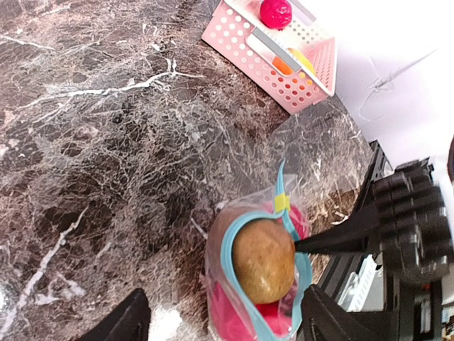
In this image, the brown-tan fruit @ (264, 246) sits on the gripper's right.
For the TCP to aim directly at the pink basket @ (235, 31), the required in-plane correction is 17 millimeters right and 142 millimeters up.
The along-axis distance from the fingertips to the brown-tan fruit @ (264, 246) works out to 42 millimeters.
